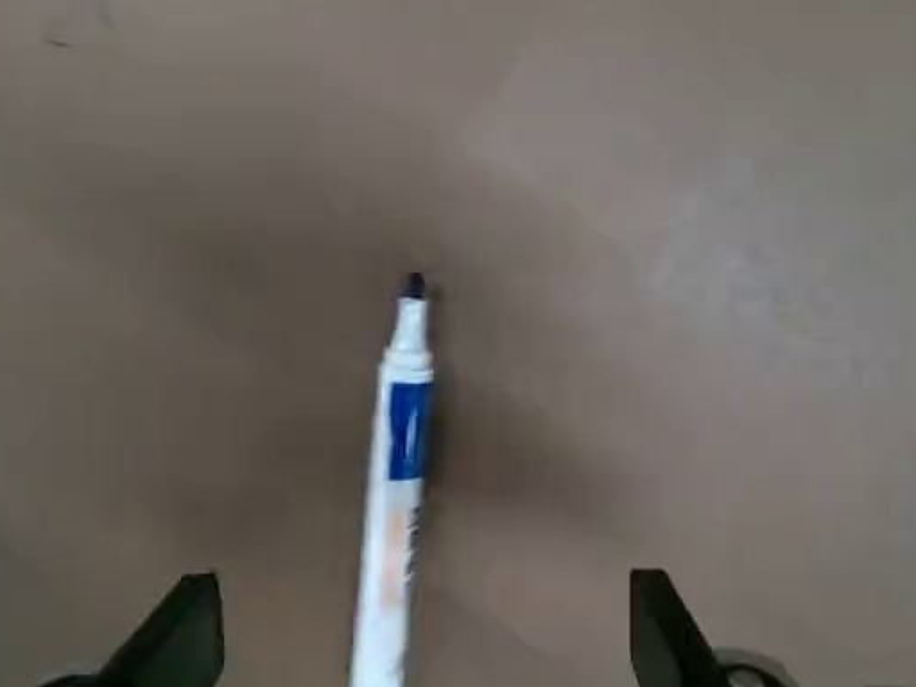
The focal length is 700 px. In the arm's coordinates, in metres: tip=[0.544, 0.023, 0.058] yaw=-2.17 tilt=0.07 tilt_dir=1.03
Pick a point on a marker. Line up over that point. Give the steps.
Marker: pixel (406, 366)
Going straight down, the gripper lands at: (453, 494)
Offset right in the image: about -0.012 m
Offset up in the image: about 0.040 m
Image right, in the arm's axes = (cos(yaw), sin(yaw)) = (cos(-2.17), sin(-2.17)) = (-0.564, -0.826)
Image up, in the arm's axes = (-sin(yaw), cos(yaw)) = (0.826, -0.564)
Move = offset right * image right + offset up * image up = -0.012 * (-0.564, -0.826) + 0.040 * (0.826, -0.564) = (0.040, -0.013) m
New position = tip + move = (0.544, 0.023) + (0.040, -0.013) = (0.584, 0.010) m
Length of the move = sqrt(0.040^2 + (-0.013)^2) = 0.042 m
Lined up before moving (within 0.02 m)? 0.042 >= 0.02, so no
